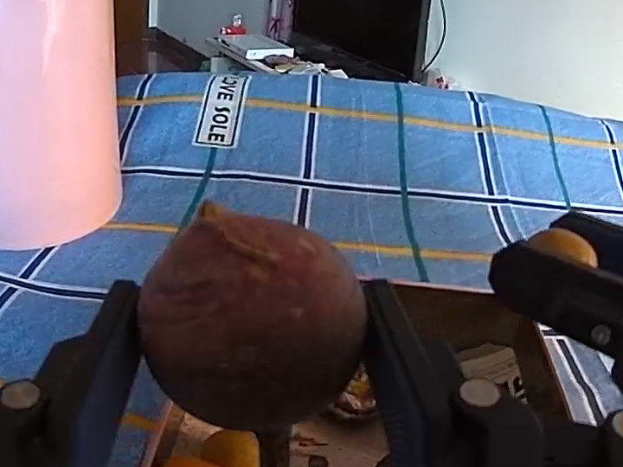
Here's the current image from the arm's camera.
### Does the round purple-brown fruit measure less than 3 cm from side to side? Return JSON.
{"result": false}

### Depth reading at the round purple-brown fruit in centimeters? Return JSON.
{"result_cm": 8.8}

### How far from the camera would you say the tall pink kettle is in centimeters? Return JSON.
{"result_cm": 27.7}

